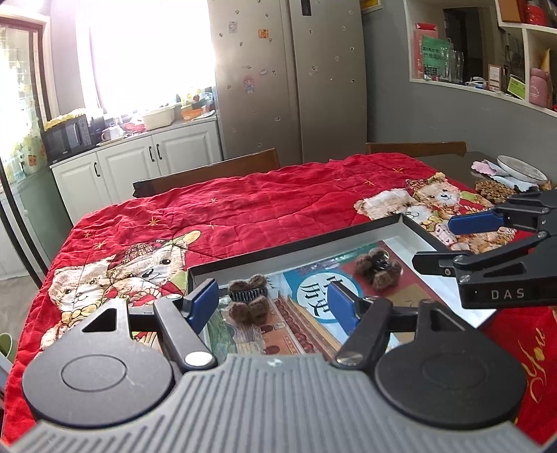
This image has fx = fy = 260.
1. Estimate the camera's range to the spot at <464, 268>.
Roughly 131 millimetres.
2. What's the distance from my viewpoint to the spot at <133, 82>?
Estimated at 1703 millimetres.
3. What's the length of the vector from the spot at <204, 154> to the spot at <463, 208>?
approx 1604 millimetres
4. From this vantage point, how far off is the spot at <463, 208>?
428 millimetres or so.
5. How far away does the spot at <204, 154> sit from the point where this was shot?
It's roughly 1699 millimetres from the lens.
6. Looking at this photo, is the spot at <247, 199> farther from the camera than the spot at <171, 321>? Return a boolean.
true
